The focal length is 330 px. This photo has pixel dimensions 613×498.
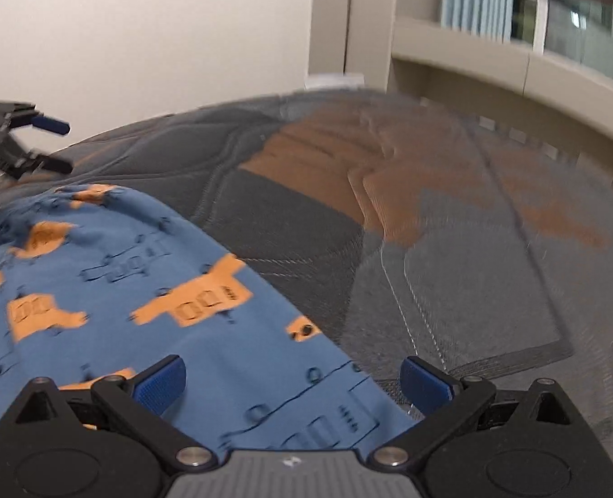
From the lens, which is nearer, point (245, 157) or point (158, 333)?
point (158, 333)

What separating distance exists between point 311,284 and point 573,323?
0.24 m

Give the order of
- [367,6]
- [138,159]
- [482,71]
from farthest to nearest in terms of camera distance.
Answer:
[367,6]
[482,71]
[138,159]

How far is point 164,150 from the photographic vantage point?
489 mm

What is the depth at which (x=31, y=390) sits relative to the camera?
2.40 inches

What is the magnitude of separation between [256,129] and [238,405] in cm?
51.7

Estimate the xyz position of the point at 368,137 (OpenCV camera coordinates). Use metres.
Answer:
(0.113, -0.203, 0.582)

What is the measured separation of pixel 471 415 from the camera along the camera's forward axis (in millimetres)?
68

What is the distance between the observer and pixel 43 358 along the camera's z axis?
15.9cm

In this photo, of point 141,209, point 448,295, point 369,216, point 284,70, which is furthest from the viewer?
point 284,70

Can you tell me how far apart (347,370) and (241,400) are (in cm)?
6.2

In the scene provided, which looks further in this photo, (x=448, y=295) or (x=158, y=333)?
(x=448, y=295)

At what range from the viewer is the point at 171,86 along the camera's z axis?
1.36 meters

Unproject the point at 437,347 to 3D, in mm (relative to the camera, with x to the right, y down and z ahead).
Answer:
(86, 63, 201)

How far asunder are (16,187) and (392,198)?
0.57m

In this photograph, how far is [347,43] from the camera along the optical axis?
156.5 centimetres

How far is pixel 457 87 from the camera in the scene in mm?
1597

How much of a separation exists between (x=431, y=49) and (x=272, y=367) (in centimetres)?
162.1

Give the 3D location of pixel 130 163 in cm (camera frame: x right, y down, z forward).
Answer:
(-26.0, -13.2, 44.2)

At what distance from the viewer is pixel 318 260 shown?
0.27m

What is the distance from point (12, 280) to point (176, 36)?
1496 millimetres

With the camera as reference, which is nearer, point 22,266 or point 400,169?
point 22,266

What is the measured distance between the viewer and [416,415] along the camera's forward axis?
0.16 metres
